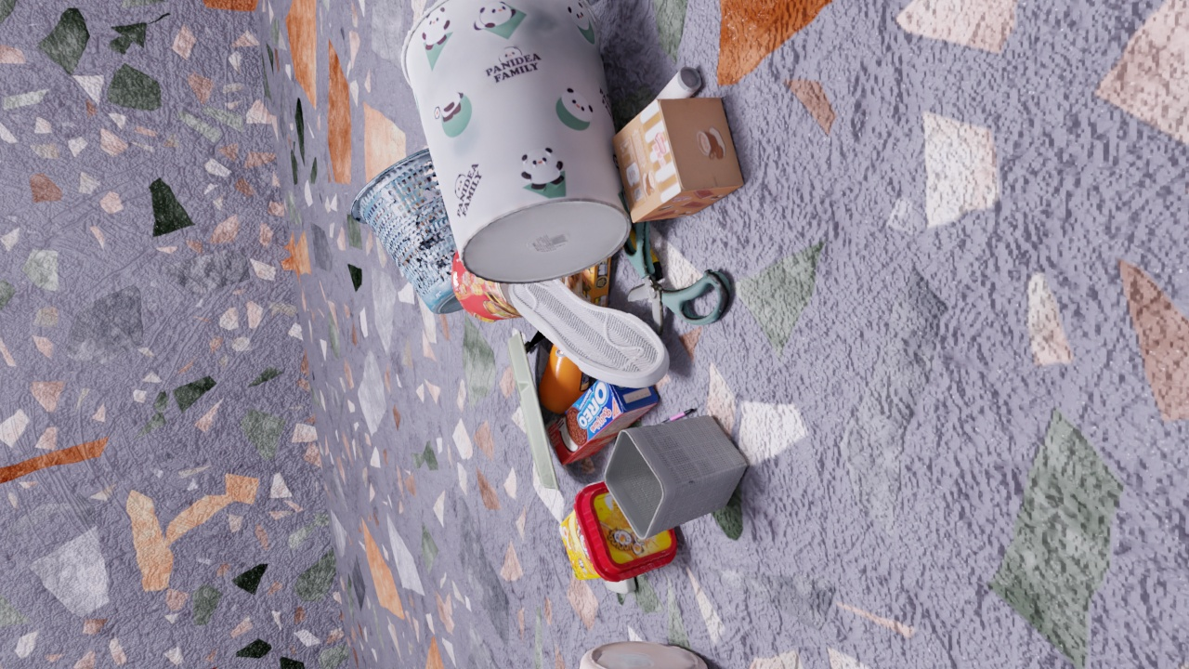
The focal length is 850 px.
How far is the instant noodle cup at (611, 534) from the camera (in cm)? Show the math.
Edges: (560, 531), (676, 531)
Physical size parallel to the image plane ≈ 14.2 cm
Size in pixels = 676 - 560 = 116 px
Distance from the camera = focal length * physical size / size in pixels = 850 * 14.2 / 116 = 104.1 cm
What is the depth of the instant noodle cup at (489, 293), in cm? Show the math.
Edges: (451, 266), (521, 316)
Physical size parallel to the image plane ≈ 11.6 cm
Size in pixels = sqrt((521 - 451)^2 + (316 - 266)^2) = 86 px
Distance from the camera = focal length * physical size / size in pixels = 850 * 11.6 / 86 = 114.7 cm
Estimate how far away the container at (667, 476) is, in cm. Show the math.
Edges: (610, 493), (735, 444)
Physical size parallel to the image plane ≈ 14.2 cm
Size in pixels = sqrt((735 - 610)^2 + (493 - 444)^2) = 134 px
Distance from the camera = focal length * physical size / size in pixels = 850 * 14.2 / 134 = 90.1 cm
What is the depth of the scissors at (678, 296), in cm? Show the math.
Edges: (623, 246), (725, 313)
Physical size parallel to the image plane ≈ 13.1 cm
Size in pixels = sqrt((725 - 623)^2 + (313 - 246)^2) = 122 px
Distance from the camera = focal length * physical size / size in pixels = 850 * 13.1 / 122 = 91.3 cm
